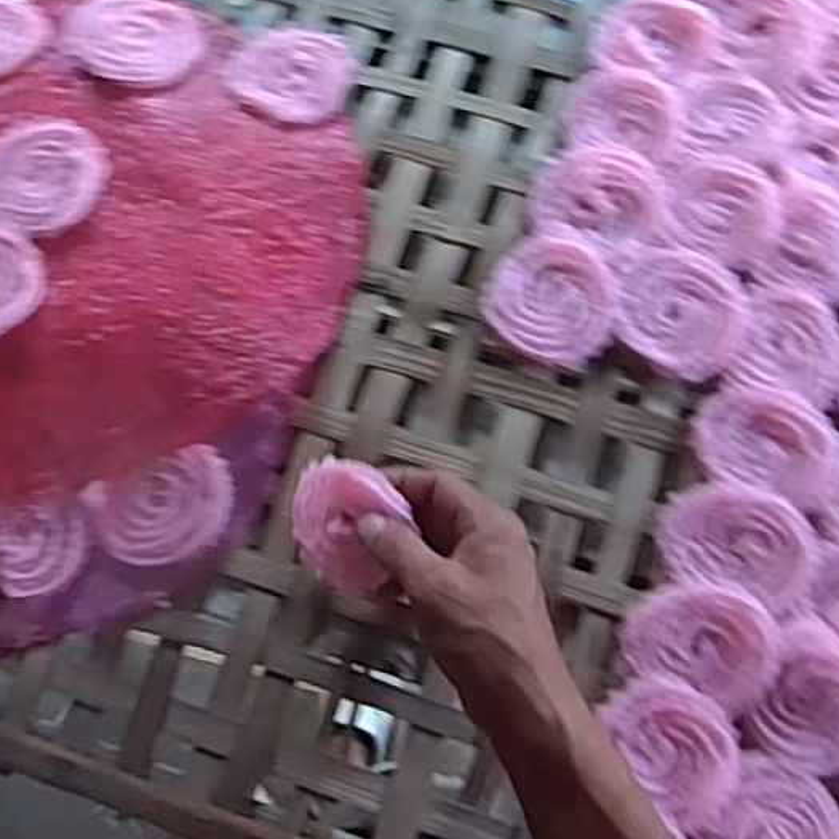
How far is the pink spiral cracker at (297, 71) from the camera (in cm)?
61.3
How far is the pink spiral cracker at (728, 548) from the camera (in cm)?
52.6
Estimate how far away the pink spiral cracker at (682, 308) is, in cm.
55.7
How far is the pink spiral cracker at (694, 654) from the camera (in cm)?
51.4
